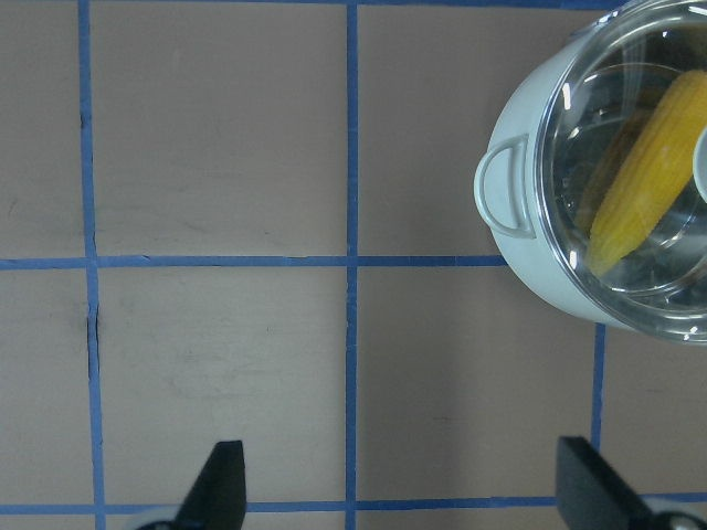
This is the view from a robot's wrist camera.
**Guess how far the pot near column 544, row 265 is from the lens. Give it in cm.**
Around 37.2 cm

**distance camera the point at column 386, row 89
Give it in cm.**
Around 46.7 cm

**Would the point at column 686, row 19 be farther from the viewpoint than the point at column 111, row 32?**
No

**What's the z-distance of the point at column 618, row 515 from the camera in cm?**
Around 11.0 cm

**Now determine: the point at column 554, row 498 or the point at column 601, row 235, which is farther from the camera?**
The point at column 554, row 498

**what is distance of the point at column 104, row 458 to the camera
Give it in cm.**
Around 48.3 cm

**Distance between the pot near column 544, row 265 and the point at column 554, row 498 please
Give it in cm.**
Around 27.0 cm

